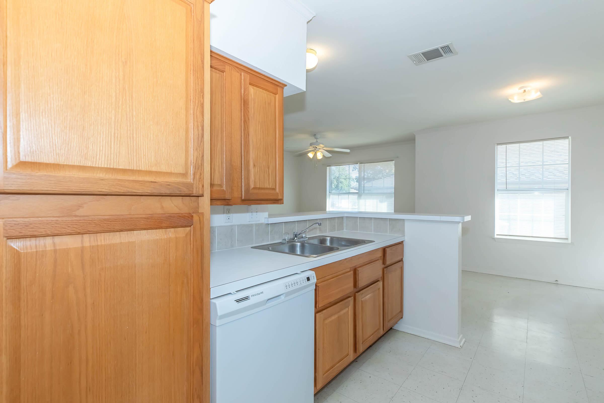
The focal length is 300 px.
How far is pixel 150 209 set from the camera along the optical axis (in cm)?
94

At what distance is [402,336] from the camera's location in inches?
112

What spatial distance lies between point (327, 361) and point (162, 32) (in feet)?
6.25

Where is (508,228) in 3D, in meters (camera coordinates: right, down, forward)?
(3.39, 0.45, 4.90)

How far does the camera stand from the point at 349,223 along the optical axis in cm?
331

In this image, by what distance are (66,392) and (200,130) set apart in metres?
0.84

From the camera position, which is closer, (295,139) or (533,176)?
(533,176)

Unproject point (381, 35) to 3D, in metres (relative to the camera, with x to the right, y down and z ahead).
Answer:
(0.63, -1.32, 2.36)

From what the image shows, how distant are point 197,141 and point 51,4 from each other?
0.49m

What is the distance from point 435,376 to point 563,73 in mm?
3287

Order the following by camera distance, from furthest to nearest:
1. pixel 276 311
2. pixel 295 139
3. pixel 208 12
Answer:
1. pixel 295 139
2. pixel 276 311
3. pixel 208 12

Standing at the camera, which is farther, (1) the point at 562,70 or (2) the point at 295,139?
(2) the point at 295,139

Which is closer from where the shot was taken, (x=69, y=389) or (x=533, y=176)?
(x=69, y=389)

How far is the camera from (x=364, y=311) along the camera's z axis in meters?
2.28

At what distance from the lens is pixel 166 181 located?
0.97 meters

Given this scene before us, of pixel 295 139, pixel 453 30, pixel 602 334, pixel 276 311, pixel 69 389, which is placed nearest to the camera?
pixel 69 389

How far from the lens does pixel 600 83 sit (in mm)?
3359

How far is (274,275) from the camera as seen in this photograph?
1573 millimetres

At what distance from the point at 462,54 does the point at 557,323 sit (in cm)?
288

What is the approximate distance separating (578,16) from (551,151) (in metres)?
2.98

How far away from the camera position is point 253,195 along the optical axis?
1.79 metres

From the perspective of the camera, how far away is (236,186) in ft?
5.54

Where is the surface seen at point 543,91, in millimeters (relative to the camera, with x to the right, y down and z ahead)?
(2934, -1335, 3615)
